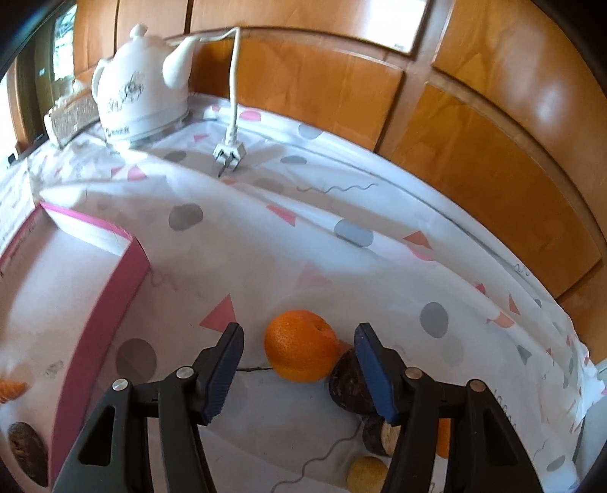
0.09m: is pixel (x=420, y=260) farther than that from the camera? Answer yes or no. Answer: Yes.
